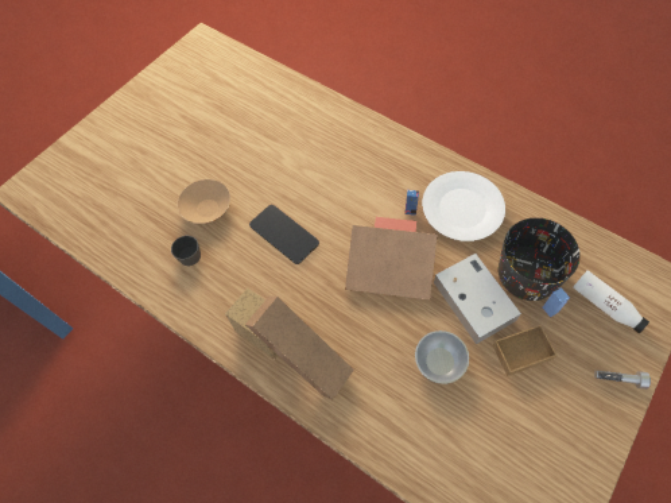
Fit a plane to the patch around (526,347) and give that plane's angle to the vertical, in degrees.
90
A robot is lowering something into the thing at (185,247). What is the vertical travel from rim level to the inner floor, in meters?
0.04
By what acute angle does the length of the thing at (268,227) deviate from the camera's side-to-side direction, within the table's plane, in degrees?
42
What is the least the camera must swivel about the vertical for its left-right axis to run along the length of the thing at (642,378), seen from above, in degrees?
9
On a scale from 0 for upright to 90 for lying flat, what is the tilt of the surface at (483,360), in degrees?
90
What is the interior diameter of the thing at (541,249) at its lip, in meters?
0.14
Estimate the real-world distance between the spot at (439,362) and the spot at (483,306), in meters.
0.13
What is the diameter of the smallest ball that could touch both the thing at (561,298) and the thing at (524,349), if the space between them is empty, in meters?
0.04
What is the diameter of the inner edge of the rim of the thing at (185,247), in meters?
0.05
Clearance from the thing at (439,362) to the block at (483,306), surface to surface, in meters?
0.03
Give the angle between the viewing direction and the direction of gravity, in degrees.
28
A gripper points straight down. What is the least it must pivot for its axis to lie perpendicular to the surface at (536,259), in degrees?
0
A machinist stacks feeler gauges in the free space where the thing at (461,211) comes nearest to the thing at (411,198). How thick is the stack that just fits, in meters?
0.01
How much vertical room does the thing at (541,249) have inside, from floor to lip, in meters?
0.10
